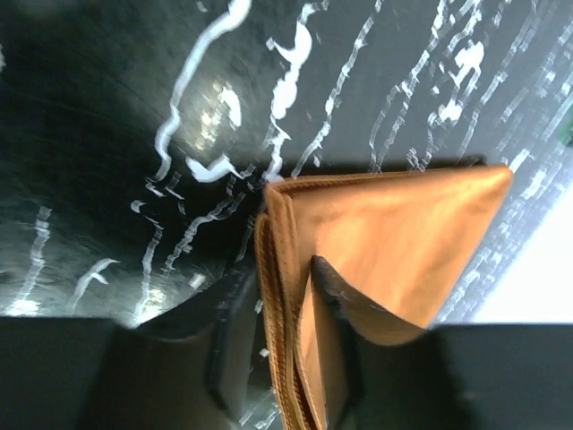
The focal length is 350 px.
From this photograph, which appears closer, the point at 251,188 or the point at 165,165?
the point at 165,165

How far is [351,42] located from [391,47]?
24 mm

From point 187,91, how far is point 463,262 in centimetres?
28.1

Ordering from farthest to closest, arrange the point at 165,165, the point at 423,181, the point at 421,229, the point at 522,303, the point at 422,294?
the point at 522,303 > the point at 422,294 > the point at 421,229 > the point at 423,181 > the point at 165,165

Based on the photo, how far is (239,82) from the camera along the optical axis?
104 mm

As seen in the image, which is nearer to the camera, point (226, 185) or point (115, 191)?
point (115, 191)

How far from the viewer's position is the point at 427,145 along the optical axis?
196 mm

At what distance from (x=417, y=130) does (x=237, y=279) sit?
0.415ft

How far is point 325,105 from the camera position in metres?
0.131

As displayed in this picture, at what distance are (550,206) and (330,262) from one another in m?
0.563

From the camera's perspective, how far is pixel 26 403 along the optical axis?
0.097 ft

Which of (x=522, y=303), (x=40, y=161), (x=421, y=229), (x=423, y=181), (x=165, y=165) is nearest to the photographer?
(x=40, y=161)

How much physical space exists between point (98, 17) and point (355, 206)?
0.398ft

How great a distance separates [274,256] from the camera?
0.136m

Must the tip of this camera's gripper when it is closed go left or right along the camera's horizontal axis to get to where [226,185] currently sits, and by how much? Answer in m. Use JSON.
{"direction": "left", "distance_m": 0.019}

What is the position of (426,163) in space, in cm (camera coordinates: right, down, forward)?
(8.3, -3.3, 20.8)

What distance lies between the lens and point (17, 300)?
0.096 meters

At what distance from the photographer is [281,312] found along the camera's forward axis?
5.69 inches

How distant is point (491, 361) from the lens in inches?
1.27

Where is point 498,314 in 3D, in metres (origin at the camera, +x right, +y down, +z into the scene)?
(0.423, 0.194, 0.695)

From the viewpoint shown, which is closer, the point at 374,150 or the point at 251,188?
the point at 251,188

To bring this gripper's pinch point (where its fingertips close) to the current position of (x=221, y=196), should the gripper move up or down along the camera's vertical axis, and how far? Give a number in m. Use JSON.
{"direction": "up", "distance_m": 0.027}

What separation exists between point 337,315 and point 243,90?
7.1 cm

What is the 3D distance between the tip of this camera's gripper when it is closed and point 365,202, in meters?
0.051

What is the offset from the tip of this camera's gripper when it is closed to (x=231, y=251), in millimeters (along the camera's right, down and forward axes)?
(-21, -6, -9)

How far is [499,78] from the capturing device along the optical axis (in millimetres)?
208

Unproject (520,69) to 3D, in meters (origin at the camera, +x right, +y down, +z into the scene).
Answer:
(0.149, -0.095, 0.221)
